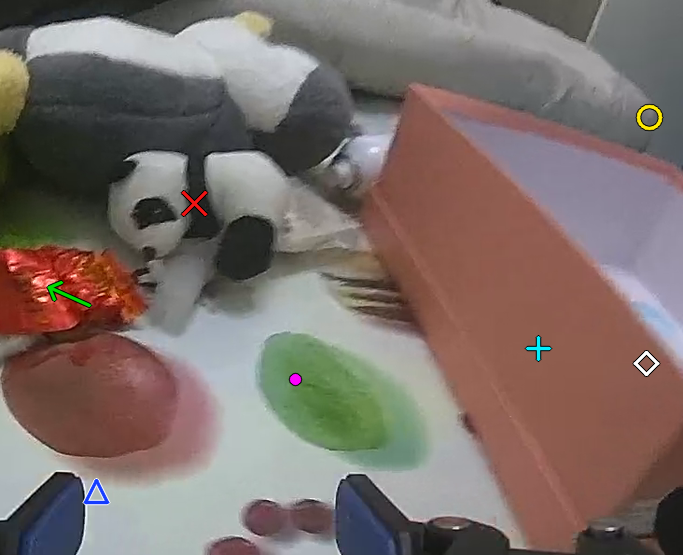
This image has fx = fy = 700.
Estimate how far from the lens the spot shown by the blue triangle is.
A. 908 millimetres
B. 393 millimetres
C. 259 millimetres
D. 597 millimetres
C.
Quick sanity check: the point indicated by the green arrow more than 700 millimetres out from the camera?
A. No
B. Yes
A.
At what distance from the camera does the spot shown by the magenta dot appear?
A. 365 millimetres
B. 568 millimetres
A.
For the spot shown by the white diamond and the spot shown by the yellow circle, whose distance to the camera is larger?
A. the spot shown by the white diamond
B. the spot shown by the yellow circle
B.
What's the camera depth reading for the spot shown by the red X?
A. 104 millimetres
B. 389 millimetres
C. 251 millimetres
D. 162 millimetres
B.
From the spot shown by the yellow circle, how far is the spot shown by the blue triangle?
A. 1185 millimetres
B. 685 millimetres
A.
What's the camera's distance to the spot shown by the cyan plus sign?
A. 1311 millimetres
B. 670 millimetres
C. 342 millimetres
C.
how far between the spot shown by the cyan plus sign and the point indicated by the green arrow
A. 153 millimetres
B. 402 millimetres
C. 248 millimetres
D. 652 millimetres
C.
